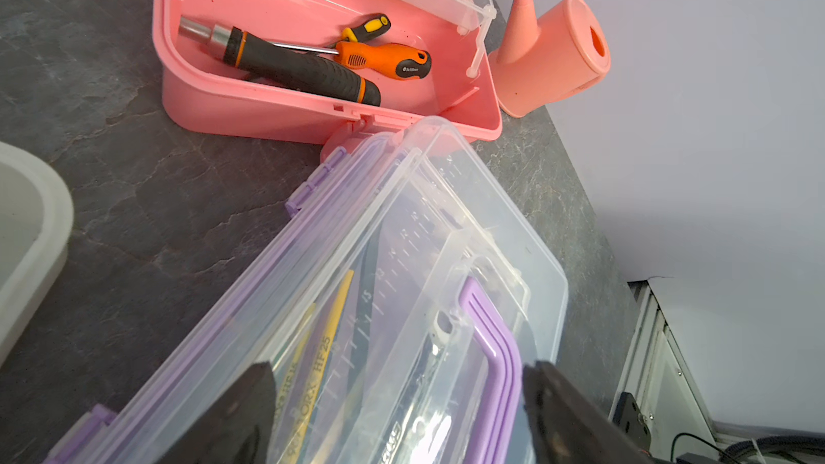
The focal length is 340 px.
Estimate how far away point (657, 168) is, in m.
0.518
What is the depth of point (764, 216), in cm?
46.7
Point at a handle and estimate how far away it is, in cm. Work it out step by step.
Position in the image: (305, 72)
Opposite edges: (226, 44), (380, 98)
Size in pixels = sqrt((380 - 226)^2 + (98 - 44)^2) = 163 px
True size: about 11.6 cm
Distance from the camera = focal length * true size / size in pixels = 340 * 11.6 / 163 = 24.2 cm
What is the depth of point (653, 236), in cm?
55.7
